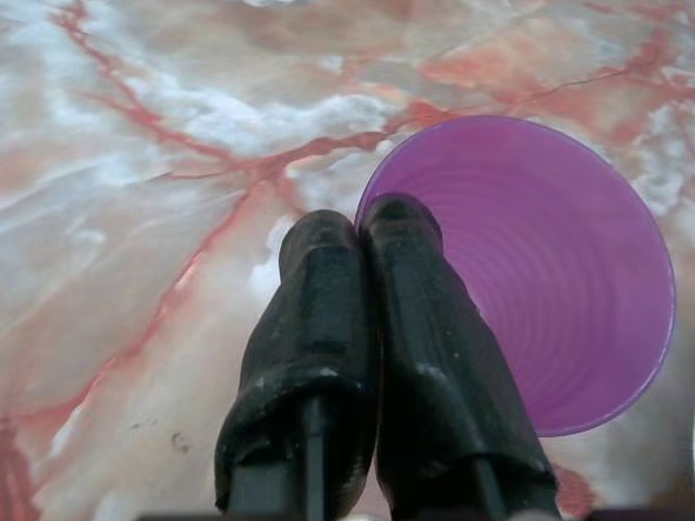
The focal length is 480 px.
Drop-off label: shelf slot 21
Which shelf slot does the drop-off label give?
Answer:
The label gives shelf slot 21.
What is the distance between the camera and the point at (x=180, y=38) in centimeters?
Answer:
30.5 centimeters
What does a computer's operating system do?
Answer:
It manages the computer's hardware and lets other programs run.
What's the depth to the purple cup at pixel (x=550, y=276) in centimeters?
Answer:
13.5 centimeters
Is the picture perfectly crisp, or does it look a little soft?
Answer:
The picture looks a little soft.
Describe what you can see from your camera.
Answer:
Your two black gripper fingers are close together beside an open purple cup on a marble-patterned surface with reddish veins.
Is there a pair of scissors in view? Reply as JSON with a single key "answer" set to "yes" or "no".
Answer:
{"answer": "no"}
